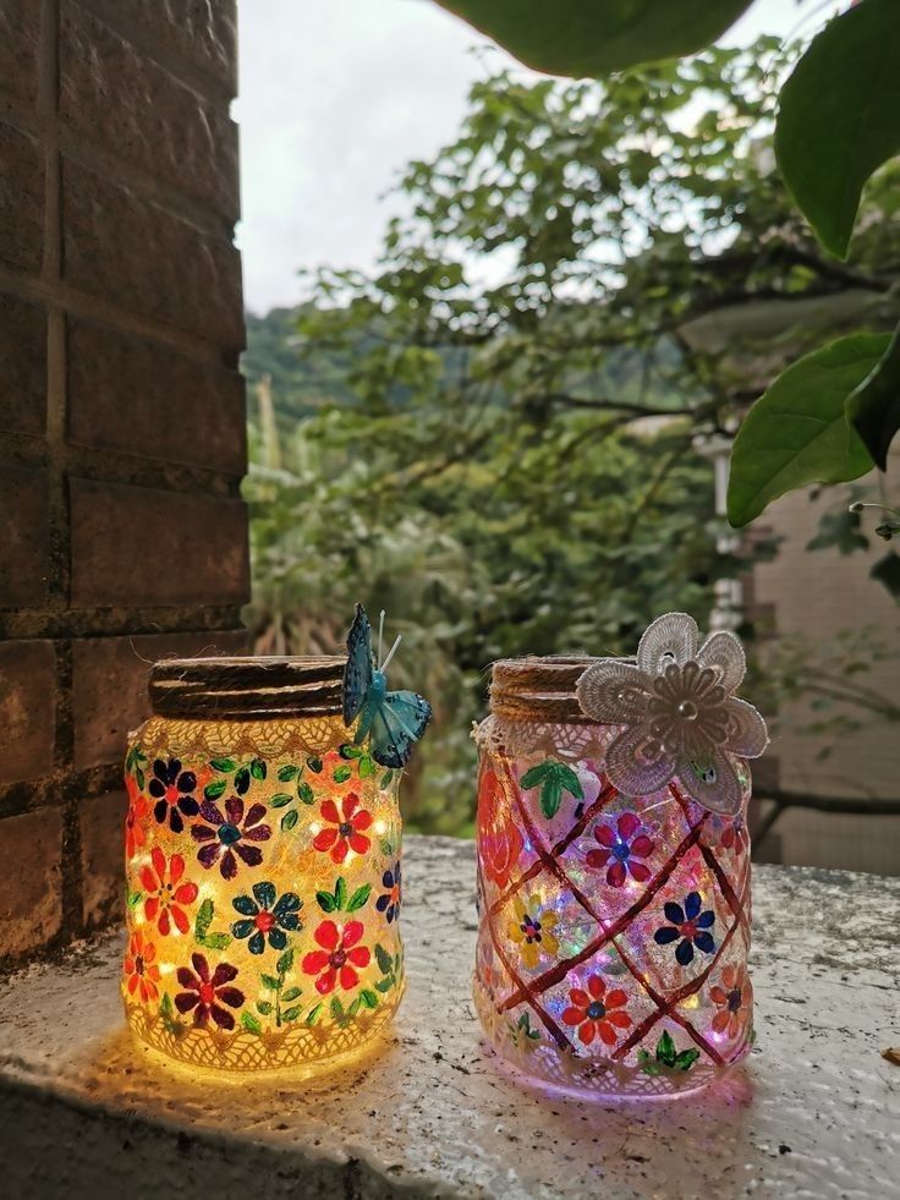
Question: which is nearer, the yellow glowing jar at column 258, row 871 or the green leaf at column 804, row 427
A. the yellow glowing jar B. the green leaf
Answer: B. the green leaf

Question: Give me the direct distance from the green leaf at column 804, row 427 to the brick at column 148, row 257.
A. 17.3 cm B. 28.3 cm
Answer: B. 28.3 cm

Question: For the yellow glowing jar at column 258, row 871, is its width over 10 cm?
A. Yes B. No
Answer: B. No

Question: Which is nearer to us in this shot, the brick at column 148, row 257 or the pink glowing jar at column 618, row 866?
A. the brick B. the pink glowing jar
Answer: B. the pink glowing jar

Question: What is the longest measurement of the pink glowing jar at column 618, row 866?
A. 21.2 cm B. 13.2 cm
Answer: B. 13.2 cm

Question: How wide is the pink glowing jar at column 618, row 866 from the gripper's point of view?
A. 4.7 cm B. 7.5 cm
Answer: B. 7.5 cm

